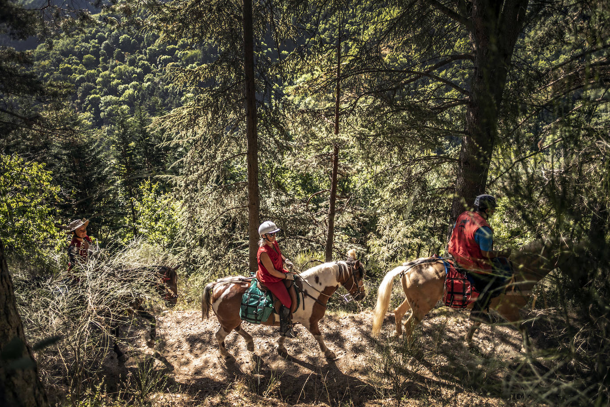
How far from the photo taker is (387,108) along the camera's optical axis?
706 centimetres

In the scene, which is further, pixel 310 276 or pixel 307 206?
pixel 307 206

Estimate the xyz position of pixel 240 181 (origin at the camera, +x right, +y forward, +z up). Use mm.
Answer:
(-1732, 8789, 581)

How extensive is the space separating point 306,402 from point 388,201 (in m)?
4.50

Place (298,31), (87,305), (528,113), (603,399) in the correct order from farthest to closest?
(298,31)
(87,305)
(528,113)
(603,399)

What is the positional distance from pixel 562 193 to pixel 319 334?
464 cm

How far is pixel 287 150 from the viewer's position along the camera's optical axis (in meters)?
9.12

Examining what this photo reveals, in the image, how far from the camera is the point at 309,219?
10.9 meters

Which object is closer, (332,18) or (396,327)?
(396,327)

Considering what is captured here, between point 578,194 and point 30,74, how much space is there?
36.6 feet

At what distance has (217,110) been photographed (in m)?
8.15

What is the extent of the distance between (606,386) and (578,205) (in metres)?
1.40

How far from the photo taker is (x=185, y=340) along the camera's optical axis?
21.9ft

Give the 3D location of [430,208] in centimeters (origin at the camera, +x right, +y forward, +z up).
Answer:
(276, 716, -11)

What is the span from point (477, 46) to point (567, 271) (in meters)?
4.86

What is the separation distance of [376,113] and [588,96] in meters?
4.57

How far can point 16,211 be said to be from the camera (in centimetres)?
1126

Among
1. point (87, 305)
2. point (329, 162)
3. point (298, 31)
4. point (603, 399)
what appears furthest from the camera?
point (329, 162)

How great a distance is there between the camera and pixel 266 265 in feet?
17.3

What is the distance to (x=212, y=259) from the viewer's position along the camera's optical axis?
10.2 m

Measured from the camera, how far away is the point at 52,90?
8.66m

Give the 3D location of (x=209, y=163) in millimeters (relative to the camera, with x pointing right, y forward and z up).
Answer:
(-2603, 8859, 1093)

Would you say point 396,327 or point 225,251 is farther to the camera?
point 225,251
